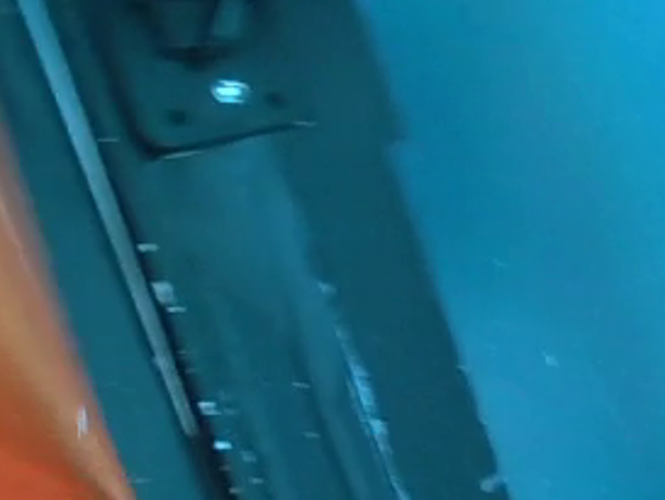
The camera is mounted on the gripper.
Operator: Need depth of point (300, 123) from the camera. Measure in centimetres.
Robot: 37.6 centimetres
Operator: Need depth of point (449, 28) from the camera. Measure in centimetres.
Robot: 43.5 centimetres
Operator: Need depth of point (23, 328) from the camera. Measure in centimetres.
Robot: 31.3 centimetres
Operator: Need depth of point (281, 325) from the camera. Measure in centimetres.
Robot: 35.3 centimetres
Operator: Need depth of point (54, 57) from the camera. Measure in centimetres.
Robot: 35.0 centimetres
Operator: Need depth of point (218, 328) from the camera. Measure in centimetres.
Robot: 34.2 centimetres
